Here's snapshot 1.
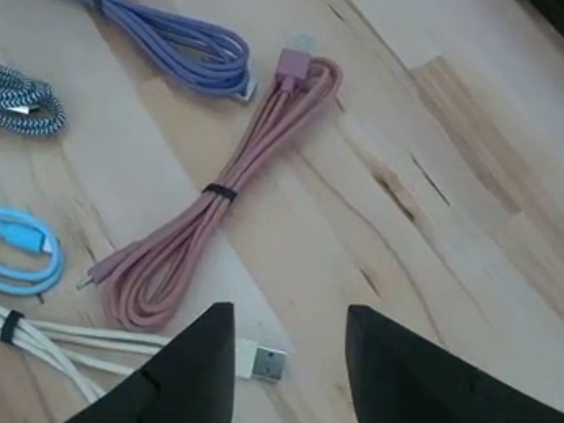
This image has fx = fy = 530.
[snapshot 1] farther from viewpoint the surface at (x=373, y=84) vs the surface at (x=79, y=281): The surface at (x=373, y=84).
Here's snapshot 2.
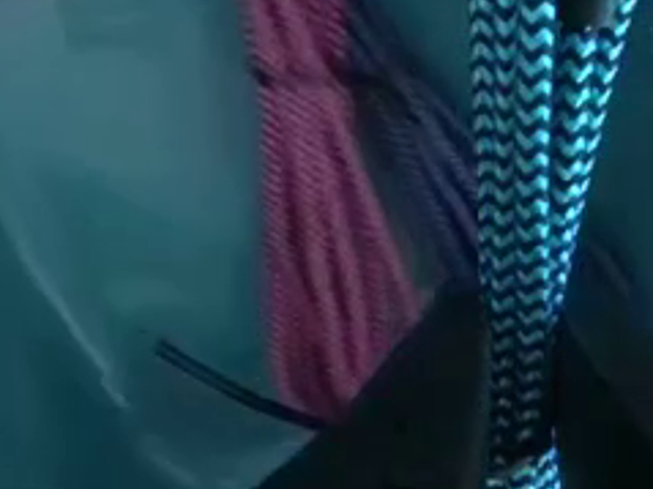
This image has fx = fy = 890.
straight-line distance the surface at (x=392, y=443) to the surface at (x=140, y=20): 13 cm.
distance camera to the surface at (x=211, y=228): 20 cm.
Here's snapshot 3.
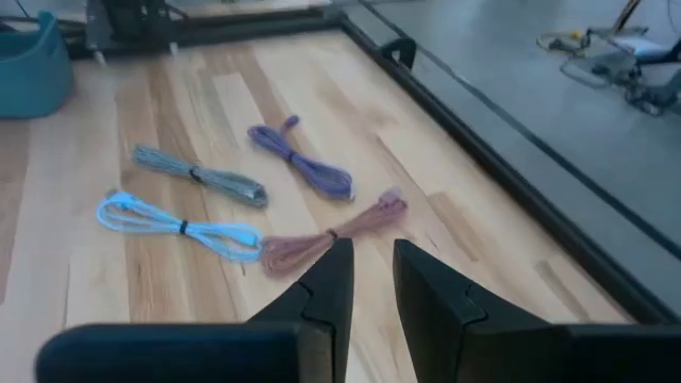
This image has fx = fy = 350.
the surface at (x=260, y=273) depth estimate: 32 cm.
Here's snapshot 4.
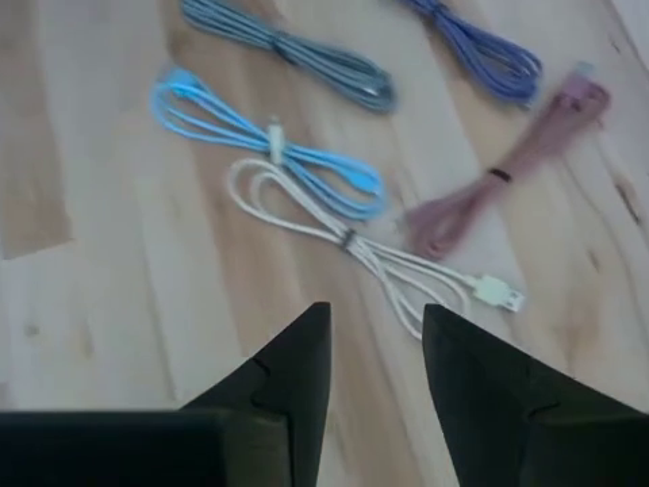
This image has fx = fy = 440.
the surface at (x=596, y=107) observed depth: 27 cm.
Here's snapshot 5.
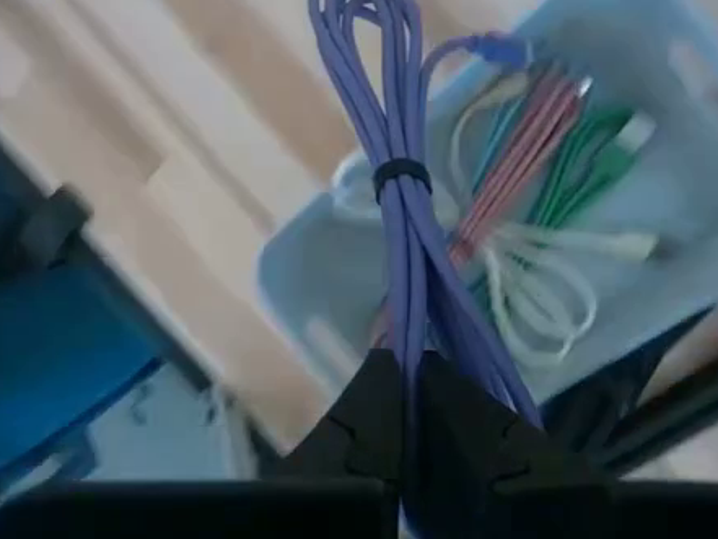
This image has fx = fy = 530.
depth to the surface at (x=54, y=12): 32 cm.
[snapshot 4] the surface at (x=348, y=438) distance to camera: 25 cm.
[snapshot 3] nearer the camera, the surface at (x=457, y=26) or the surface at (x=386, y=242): The surface at (x=386, y=242).
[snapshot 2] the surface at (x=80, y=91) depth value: 19 cm.
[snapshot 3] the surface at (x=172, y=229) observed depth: 33 cm.
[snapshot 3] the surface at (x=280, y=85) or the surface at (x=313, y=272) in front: The surface at (x=313, y=272).
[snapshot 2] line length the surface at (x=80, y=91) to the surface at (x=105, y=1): 2 cm.
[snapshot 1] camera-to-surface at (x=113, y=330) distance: 22 cm.
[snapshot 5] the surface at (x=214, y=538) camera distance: 4 cm.
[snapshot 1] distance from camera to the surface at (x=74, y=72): 26 cm.
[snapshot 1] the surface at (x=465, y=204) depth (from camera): 26 cm.
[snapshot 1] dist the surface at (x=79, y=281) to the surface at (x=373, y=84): 18 cm.
